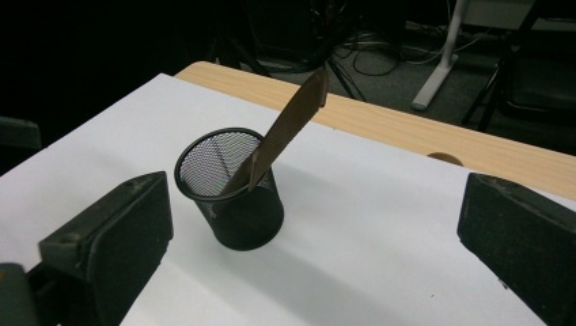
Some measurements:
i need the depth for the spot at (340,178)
35.8 cm
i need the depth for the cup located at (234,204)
24.9 cm
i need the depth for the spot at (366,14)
179.6 cm
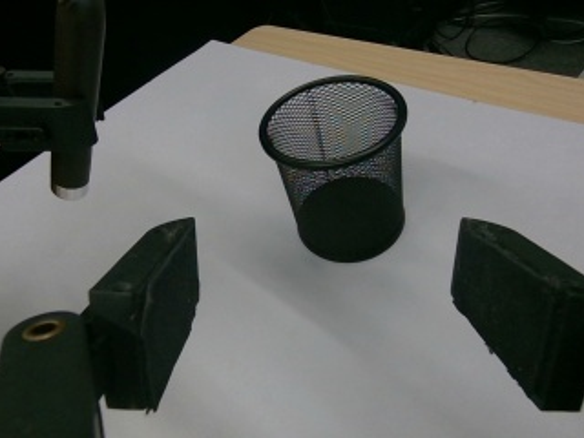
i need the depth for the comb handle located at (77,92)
17.2 cm
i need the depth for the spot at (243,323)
27.3 cm
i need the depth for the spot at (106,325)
6.6 cm
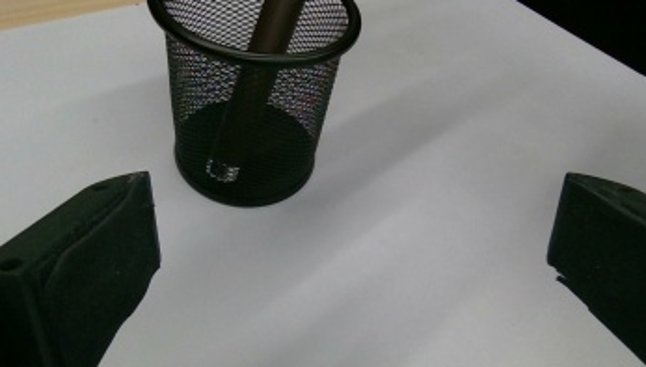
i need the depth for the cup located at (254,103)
16.9 cm
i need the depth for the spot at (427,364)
18.9 cm
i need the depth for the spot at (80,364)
6.5 cm
